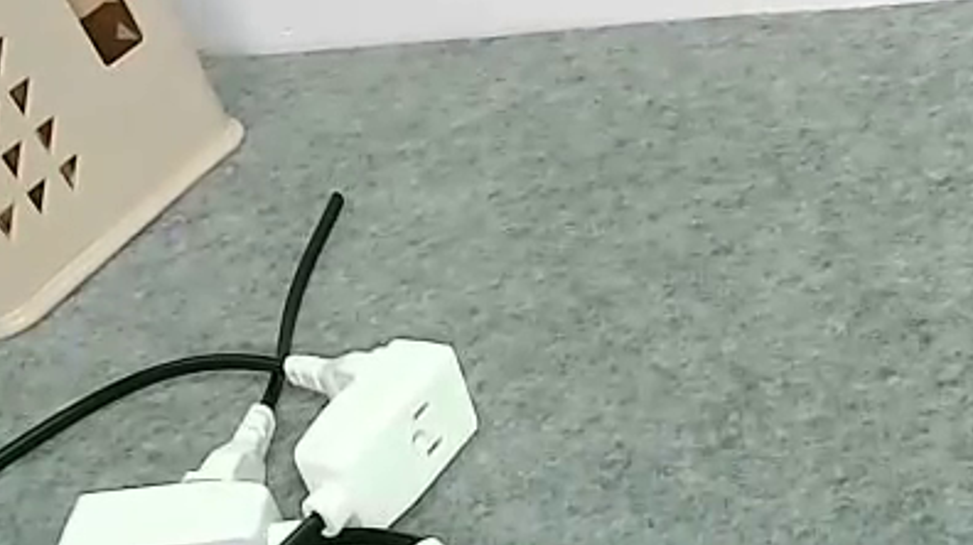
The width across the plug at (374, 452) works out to 32 millimetres.
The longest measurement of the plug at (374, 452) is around 54 millimetres.
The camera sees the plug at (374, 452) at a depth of 266 millimetres.
